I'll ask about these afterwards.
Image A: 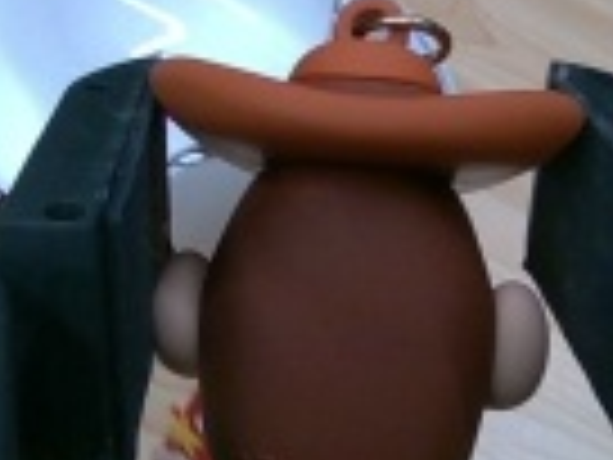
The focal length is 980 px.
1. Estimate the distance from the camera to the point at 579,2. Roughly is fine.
37 centimetres
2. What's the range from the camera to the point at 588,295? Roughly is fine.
9 centimetres
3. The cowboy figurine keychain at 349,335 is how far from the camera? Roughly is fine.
8 centimetres
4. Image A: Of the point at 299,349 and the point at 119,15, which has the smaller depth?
the point at 299,349
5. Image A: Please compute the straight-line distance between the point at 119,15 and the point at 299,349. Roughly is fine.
24 centimetres
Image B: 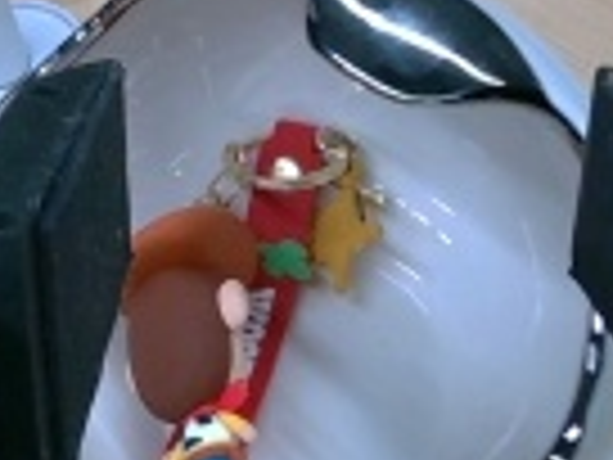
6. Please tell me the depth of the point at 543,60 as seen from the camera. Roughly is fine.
17 centimetres
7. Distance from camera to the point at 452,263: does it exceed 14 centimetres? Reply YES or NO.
YES
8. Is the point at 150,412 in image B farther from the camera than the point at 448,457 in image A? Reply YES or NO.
YES
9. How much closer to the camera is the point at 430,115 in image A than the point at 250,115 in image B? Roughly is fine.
16 centimetres
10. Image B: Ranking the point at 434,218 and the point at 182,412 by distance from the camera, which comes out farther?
the point at 434,218
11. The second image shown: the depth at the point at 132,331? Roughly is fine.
22 centimetres
